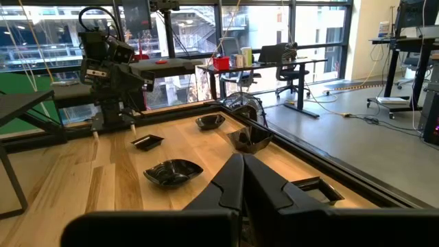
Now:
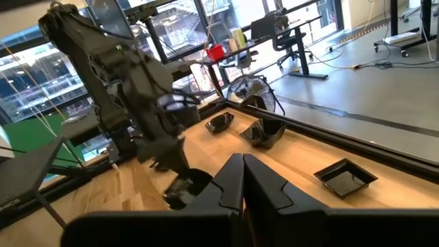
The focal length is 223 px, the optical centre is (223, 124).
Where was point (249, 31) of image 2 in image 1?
[258, 54]
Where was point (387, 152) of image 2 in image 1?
[357, 179]
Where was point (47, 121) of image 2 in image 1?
[34, 79]
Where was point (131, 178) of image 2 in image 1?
[109, 148]
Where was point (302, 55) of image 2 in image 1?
[300, 91]
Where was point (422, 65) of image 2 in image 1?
[405, 130]
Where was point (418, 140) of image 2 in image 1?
hidden
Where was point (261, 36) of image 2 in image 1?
[268, 61]
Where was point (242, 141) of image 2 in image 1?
[227, 142]
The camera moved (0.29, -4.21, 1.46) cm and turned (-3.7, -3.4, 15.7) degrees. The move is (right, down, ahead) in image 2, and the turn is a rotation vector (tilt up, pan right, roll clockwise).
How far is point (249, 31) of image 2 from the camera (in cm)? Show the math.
Same point in image 1: (258, 54)
Lens distortion: small
With the camera's turn undone = (258, 54) rotated by (3.7, 3.4, -15.7) degrees = (250, 28)
Disparity in y = 28 - 31 = -3 px, too small to triangulate
Depth ≈ 296.3 cm
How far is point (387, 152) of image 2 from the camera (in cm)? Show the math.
Same point in image 1: (357, 179)
Lens distortion: small
With the camera's turn undone = (357, 179) rotated by (3.7, 3.4, -15.7) degrees = (383, 125)
Disparity in y = 125 - 152 = -27 px
Pixels from centre = 125 - 124 = 1 px
Depth = (focal length × move down - pixels from centre × move ahead) / disparity = (223 × (-4.21) - 1 × 1.46) / (-27) = (-938.83 - 1.46) / (-27) = -940.29 / (-27) = 34.8 cm
